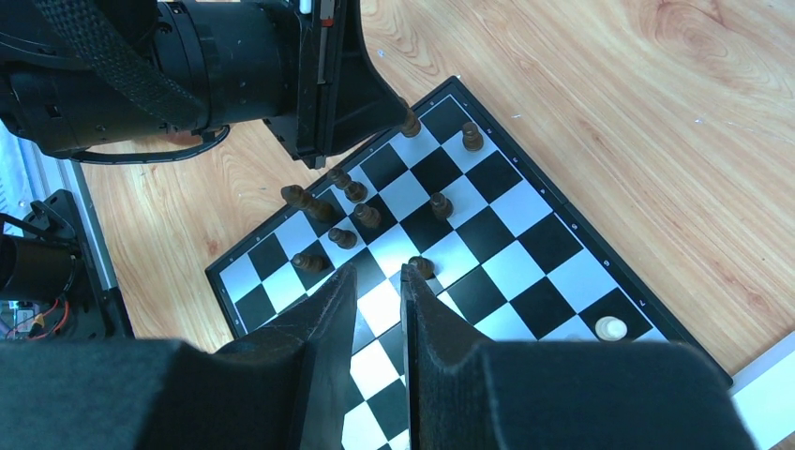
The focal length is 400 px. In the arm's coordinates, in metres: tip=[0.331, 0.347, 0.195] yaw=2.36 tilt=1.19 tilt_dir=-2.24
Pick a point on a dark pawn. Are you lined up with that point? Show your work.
Dark pawn: pixel (472, 138)
Where the gripper would land, going straight down: (447, 313)
Offset right in the picture ≈ 0.029 m
Offset up in the picture ≈ 0.124 m
Picture right, in the arm's axes = (cos(yaw), sin(yaw)) = (cos(2.36), sin(2.36)) = (-0.710, 0.704)
Picture up, in the arm's axes = (-sin(yaw), cos(yaw)) = (-0.704, -0.710)
Move = offset right * picture right + offset up * picture up = 0.029 * (-0.710, 0.704) + 0.124 * (-0.704, -0.710) = (-0.108, -0.068) m
Goal = tip + move = (0.331, 0.347) + (-0.108, -0.068) = (0.223, 0.279) m
Distance to move = sqrt((-0.108)^2 + (-0.068)^2) = 0.128 m
Lined up (within 0.02 m)? 0.128 >= 0.02, so no
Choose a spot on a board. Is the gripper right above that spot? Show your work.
Board: pixel (533, 277)
Where the gripper would land, going straight down: (447, 313)
Offset right in the picture ≈ 0.063 m
Offset up in the picture ≈ 0.022 m
Picture right, in the arm's axes = (cos(yaw), sin(yaw)) = (cos(2.36), sin(2.36)) = (-0.710, 0.704)
Picture up, in the arm's axes = (-sin(yaw), cos(yaw)) = (-0.704, -0.710)
Move = offset right * picture right + offset up * picture up = 0.063 * (-0.710, 0.704) + 0.022 * (-0.704, -0.710) = (-0.060, 0.029) m
Goal = tip + move = (0.331, 0.347) + (-0.060, 0.029) = (0.271, 0.376) m
Distance to move = sqrt((-0.060)^2 + 0.029^2) = 0.067 m
Lined up (within 0.02 m)? 0.067 >= 0.02, so no
